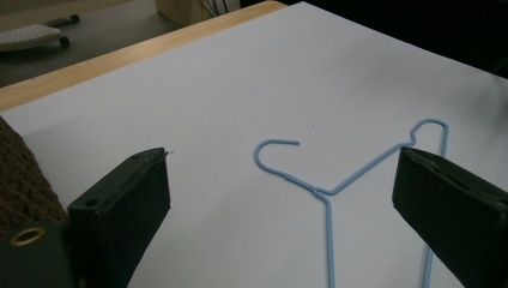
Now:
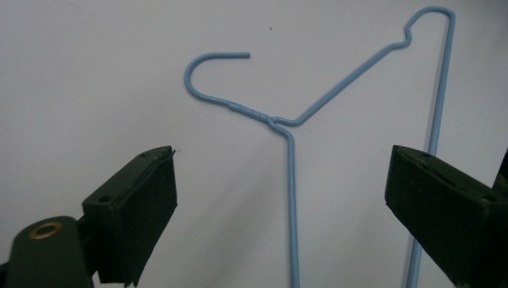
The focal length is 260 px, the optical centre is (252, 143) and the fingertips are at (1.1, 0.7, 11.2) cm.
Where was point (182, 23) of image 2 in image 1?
[252, 116]
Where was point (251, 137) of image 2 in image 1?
[299, 200]
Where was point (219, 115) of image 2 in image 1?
[277, 183]
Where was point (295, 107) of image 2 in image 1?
[331, 181]
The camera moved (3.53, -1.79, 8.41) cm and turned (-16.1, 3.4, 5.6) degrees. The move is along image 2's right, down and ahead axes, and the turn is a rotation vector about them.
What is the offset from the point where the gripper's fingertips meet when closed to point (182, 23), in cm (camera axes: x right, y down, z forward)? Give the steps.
Match in image 1: (252, 116)
Lens distortion: small
Without the rotation = (252, 116) rotated by (16.1, -3.4, -5.6) degrees = (229, 39)
Shift in x = 229 - 182 = 47 px
Pixels from centre = 229 - 252 = -23 px
Depth = (focal length * move right - pixels from centre * move ahead) / shift = (260 * 3.53 - (-23) * 8.41) / 47 = (917.8 - (-193.43)) / 47 = 1111.23 / 47 = 23.6 cm
Right of the camera = (x - centre x) * depth / focal length = (182 - 252) * 23.6 / 260 = -6.4 cm
Down from the camera = (y - centre y) * depth / focal length = (23 - 143) * 23.6 / 260 = -10.9 cm
From the fingertips = (right, down, depth) - fingertips = (-6.4, -10.9, 23.6) - (1.1, 0.7, 11.2) = (-7.5, -11.6, 12.4) cm
Is that point where the fingertips would close? no
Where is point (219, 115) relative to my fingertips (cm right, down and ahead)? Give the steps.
Match in image 1: (277, 183)
Lens distortion: small
Without the rotation = (277, 183) rotated by (16.1, -3.4, -5.6) degrees = (262, 108)
Shift in x = 262 - 219 = 43 px
Pixels from centre = 262 - 252 = 10 px
Depth = (focal length * move right - pixels from centre * move ahead) / shift = (260 * 3.53 - 10 * 8.41) / 43 = (917.8 - 84.1) / 43 = 833.7 / 43 = 19.4 cm
Right of the camera = (x - centre x) * depth / focal length = (219 - 252) * 19.4 / 260 = -2.5 cm
Down from the camera = (y - centre y) * depth / focal length = (115 - 143) * 19.4 / 260 = -2.1 cm
From the fingertips = (right, down, depth) - fingertips = (-2.5, -2.1, 19.4) - (1.1, 0.7, 11.2) = (-3.6, -2.8, 8.2) cm
Is that point where the fingertips would close? no
